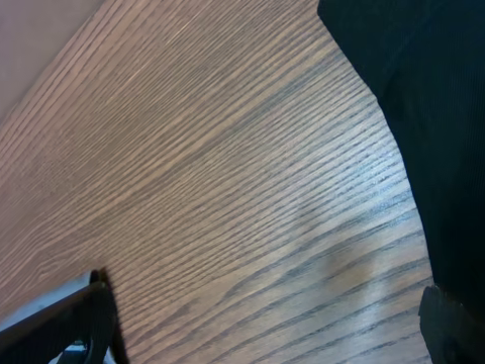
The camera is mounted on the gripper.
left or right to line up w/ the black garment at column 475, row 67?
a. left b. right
b
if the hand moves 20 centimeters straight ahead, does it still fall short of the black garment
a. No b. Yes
a
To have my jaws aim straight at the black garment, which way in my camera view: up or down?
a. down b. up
b
